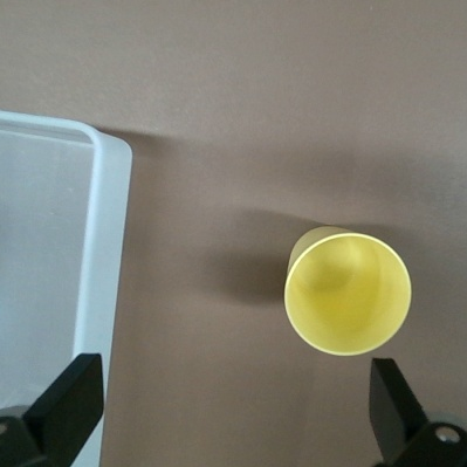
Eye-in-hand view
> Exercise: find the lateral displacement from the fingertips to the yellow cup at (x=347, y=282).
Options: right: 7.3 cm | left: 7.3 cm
right: 7.3 cm
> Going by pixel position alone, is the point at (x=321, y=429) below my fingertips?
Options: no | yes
yes
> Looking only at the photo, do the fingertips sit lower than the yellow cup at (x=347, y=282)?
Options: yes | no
yes
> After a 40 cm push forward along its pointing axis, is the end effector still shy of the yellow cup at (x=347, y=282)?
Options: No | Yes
No
